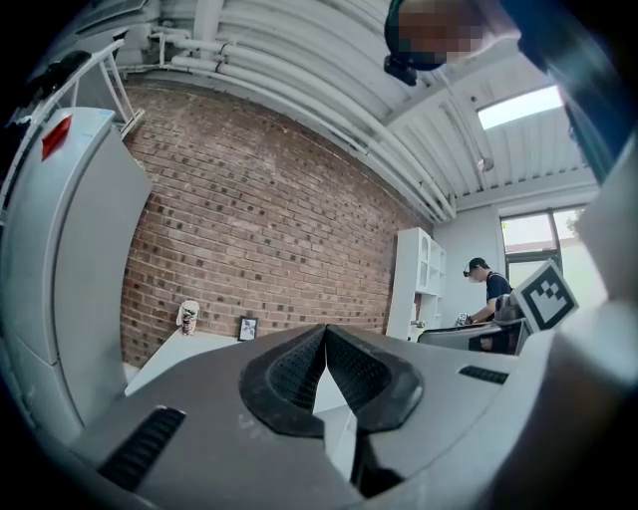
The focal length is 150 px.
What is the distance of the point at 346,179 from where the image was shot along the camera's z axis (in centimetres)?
134.0

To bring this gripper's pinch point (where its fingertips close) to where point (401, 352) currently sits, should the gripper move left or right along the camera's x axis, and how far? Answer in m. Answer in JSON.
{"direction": "right", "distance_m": 0.033}

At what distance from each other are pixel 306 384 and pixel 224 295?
91.2 cm

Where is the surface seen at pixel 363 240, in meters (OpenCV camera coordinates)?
(0.377, -0.114, 1.374)

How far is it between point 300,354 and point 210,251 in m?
0.932

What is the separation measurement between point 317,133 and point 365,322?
185.2 cm

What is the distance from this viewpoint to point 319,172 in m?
1.188

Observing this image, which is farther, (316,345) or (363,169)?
(363,169)

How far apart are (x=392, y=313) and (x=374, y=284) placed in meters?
0.364

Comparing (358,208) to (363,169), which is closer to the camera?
(358,208)

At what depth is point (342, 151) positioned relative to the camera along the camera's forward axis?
1.361m

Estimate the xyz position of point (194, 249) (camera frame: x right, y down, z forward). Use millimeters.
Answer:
(-729, -18, 709)

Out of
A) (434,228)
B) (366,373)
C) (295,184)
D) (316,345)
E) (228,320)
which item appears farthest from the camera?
(434,228)

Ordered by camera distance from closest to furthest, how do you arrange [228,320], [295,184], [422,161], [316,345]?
[316,345] → [228,320] → [295,184] → [422,161]

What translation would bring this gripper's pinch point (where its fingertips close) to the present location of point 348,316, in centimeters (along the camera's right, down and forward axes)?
(21.0, 49.0, 110.8)

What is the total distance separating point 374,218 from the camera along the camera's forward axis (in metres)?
1.486

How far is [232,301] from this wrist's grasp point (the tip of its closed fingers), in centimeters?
90.6

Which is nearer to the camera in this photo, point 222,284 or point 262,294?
point 222,284

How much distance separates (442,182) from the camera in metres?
1.821

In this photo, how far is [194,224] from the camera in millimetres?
714

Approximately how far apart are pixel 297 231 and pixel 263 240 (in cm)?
24.7

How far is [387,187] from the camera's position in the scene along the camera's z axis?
1.691 m

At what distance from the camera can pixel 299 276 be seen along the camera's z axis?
40.51 inches

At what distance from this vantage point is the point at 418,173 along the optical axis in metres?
1.508

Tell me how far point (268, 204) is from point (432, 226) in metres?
2.728

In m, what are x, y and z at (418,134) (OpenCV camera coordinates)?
(1.071, -1.328, 1.266)

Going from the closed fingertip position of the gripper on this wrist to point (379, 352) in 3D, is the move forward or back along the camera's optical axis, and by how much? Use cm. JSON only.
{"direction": "back", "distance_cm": 4.4}
